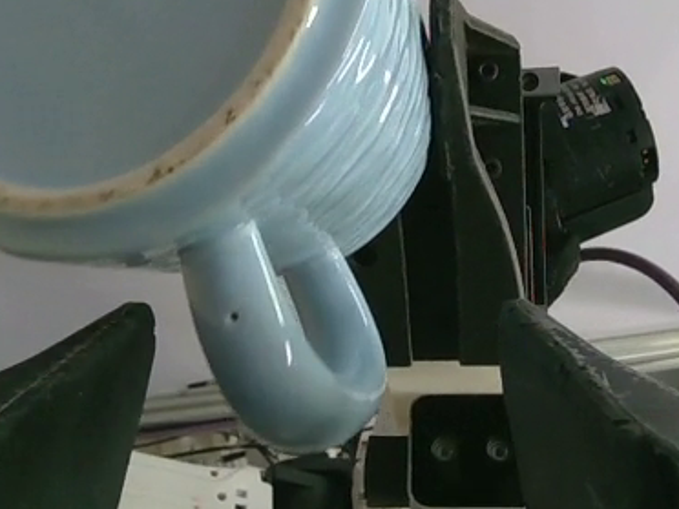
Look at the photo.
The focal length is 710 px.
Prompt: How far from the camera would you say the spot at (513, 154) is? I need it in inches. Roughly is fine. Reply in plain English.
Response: Measured from the camera, the spot at (513, 154) is 8 inches away.

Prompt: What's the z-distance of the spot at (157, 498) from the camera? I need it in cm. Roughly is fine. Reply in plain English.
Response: The z-distance from the camera to the spot at (157, 498) is 46 centimeters.

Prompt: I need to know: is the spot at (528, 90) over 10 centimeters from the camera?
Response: yes

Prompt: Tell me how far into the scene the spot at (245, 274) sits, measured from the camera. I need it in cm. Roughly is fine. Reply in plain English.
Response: The depth of the spot at (245, 274) is 11 centimeters.

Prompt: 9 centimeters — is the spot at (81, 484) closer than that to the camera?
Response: no

